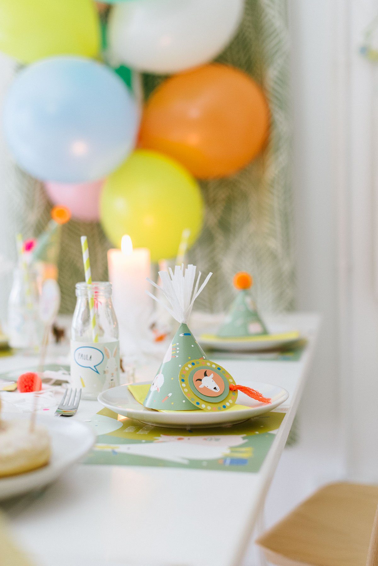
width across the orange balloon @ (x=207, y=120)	26.4 centimetres.
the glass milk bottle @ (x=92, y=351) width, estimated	6.2 centimetres.
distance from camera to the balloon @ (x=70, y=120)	181.6 centimetres.
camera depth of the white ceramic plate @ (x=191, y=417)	94.5 centimetres.
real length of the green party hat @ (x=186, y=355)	16.5 centimetres.
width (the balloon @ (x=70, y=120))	26.4 centimetres.
